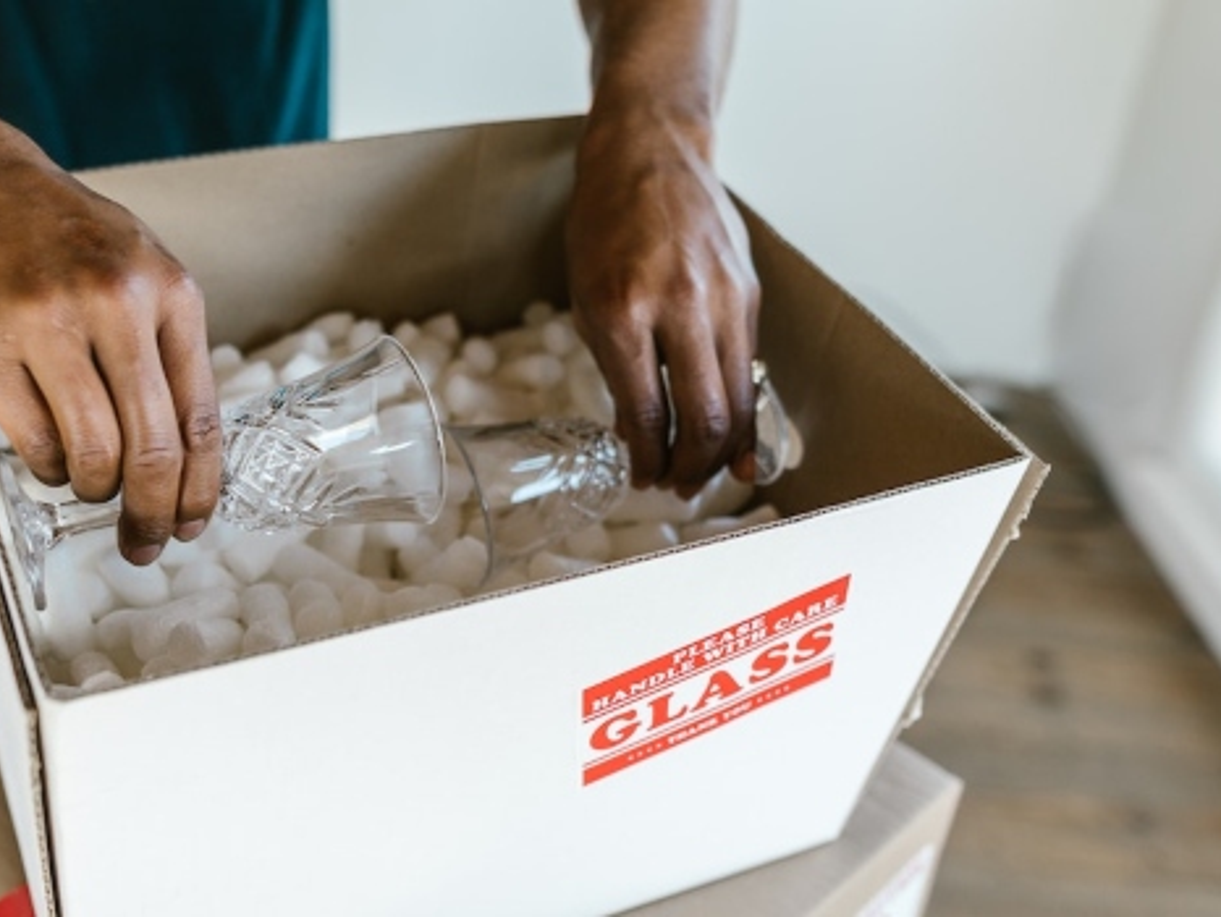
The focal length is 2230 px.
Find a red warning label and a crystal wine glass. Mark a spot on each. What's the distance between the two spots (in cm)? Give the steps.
Red warning label: pixel (708, 682), depth ≈ 77.1 cm
Crystal wine glass: pixel (292, 462), depth ≈ 83.6 cm
Difference across the image ≈ 16.5 cm
Depth difference = 83.6 − 77.1 = 6.5 cm
Total distance = √(difference across the image² + depth difference²) = √(16.5² + 6.5²) = 17.7 cm
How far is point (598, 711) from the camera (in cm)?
75.4
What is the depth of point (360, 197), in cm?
101.2
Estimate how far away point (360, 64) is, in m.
1.925
